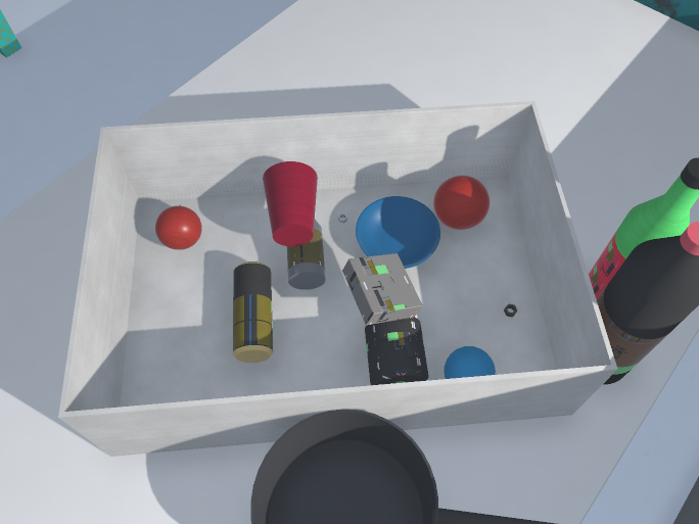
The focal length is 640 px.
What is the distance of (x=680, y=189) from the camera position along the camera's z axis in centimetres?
69.4

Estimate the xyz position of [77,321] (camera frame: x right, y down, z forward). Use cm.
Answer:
(-30.7, 6.7, 73.2)

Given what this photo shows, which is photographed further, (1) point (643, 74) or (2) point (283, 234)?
(1) point (643, 74)

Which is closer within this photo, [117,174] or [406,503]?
[406,503]

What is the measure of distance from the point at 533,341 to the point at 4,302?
757mm

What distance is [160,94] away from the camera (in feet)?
6.71

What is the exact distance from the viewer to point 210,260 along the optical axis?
3.164ft

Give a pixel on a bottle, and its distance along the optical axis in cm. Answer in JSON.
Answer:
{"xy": [655, 293], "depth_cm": 66.6}

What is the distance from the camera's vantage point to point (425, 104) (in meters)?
1.13

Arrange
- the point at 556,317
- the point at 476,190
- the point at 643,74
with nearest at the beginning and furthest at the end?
the point at 556,317 → the point at 476,190 → the point at 643,74

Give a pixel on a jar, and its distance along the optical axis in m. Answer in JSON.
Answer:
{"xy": [395, 351], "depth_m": 0.809}

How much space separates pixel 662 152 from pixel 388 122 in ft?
1.64

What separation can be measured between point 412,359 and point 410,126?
0.34 metres

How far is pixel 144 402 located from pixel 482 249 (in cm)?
52.9

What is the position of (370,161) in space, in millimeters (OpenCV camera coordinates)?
(32, -153, 979)

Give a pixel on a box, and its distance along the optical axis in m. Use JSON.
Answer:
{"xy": [381, 288], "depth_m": 0.814}

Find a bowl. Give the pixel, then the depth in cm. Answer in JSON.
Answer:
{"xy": [399, 230], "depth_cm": 98.6}

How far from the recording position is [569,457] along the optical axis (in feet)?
2.69

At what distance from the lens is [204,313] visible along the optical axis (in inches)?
36.27

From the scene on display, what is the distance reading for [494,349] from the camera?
891 millimetres

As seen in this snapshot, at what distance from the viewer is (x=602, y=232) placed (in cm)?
99.1
